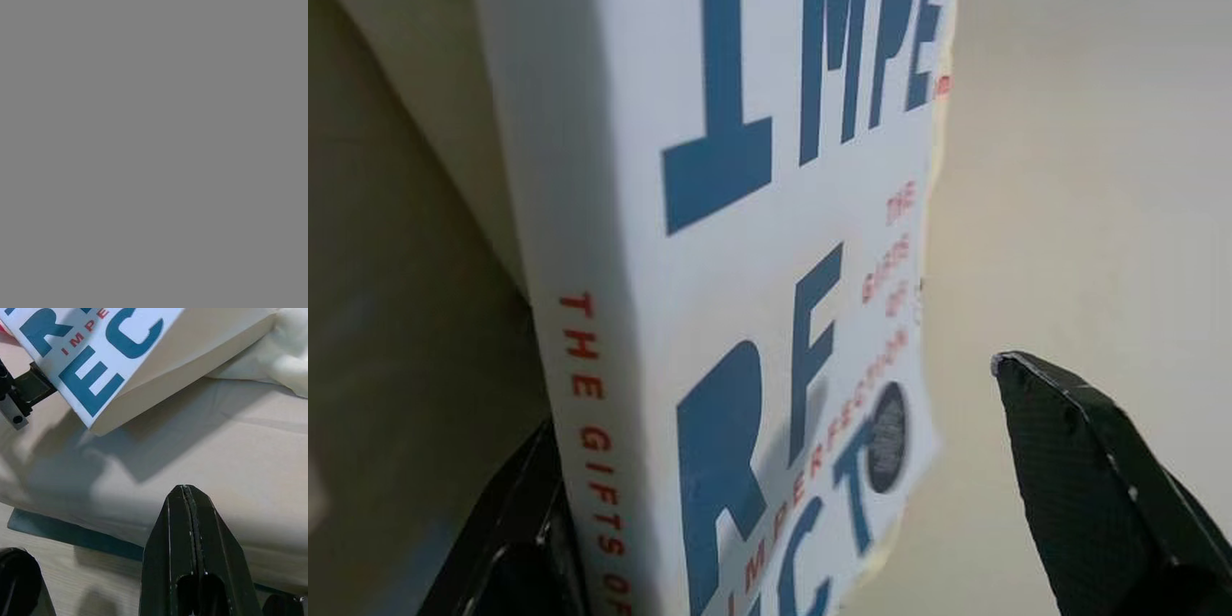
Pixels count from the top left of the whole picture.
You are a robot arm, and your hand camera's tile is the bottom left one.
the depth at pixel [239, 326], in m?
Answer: 0.137m
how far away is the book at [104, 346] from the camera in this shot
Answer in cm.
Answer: 13.6cm
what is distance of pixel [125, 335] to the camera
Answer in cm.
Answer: 13.0cm
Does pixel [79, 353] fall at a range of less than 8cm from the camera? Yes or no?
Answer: no
